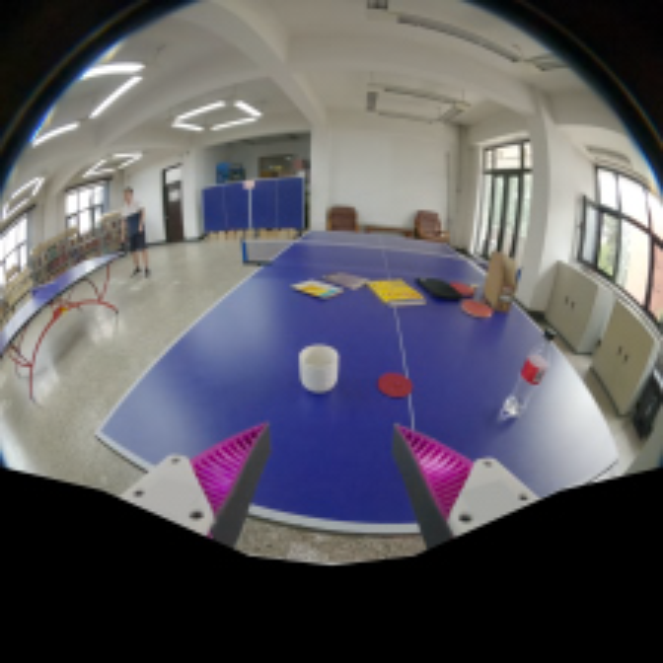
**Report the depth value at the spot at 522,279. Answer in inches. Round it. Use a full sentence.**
From the lens, the spot at 522,279 is about 117 in away.

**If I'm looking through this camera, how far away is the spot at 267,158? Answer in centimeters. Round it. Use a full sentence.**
The distance from the camera to the spot at 267,158 is 736 cm.

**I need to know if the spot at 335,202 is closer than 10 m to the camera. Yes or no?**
Yes.

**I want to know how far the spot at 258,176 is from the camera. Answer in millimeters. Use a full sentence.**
The spot at 258,176 appears at a camera distance of 7708 mm.

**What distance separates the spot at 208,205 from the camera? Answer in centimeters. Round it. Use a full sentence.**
Along the camera's viewing axis, the spot at 208,205 is 607 cm out.

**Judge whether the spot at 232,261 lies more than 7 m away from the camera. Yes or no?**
No.

